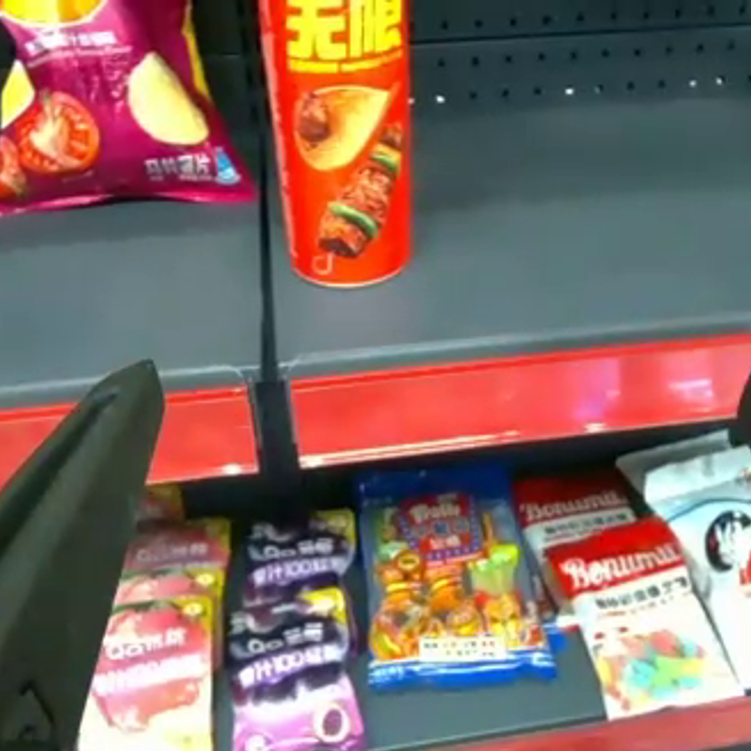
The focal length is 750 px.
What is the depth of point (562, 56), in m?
0.551
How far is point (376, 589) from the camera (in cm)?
68.8
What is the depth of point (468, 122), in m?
0.558
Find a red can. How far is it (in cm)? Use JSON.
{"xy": [337, 49], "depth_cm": 31.1}
